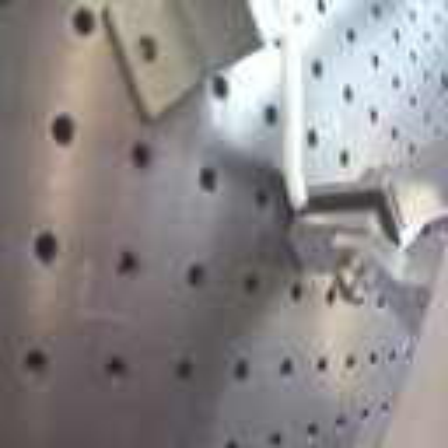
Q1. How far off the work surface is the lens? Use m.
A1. 0.100 m

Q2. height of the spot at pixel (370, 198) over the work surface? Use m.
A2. 0.036 m

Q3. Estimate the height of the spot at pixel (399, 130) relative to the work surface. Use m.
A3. 0.000 m

